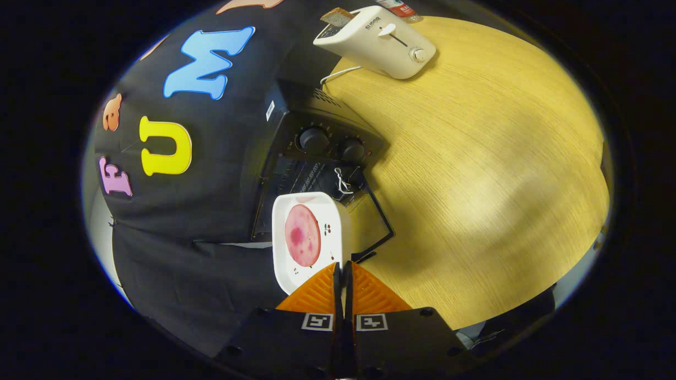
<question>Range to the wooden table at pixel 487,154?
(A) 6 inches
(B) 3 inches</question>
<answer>(A) 6 inches</answer>
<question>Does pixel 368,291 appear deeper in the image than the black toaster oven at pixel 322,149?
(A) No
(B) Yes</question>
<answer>(A) No</answer>
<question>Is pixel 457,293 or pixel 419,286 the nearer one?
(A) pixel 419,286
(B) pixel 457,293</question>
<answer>(B) pixel 457,293</answer>
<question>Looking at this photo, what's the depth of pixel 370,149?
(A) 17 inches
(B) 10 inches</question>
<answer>(B) 10 inches</answer>
